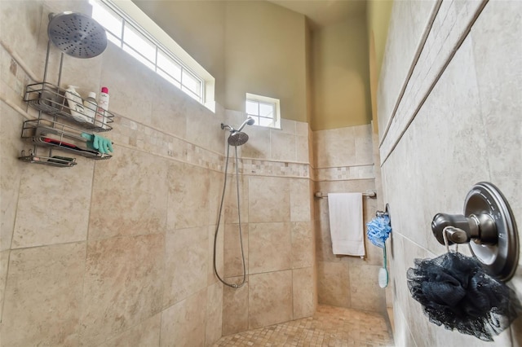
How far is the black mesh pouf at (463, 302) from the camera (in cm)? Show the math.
Edge pixels: (416, 258), (503, 331)
Actual size: about 20.5 cm
Size in the image = sqrt((503 - 416)^2 + (331 - 258)^2) = 114 px
Focal length: about 230 px
Distance from the camera = focal length * actual size / size in the image = 230 * 20.5 / 114 = 41.4 cm
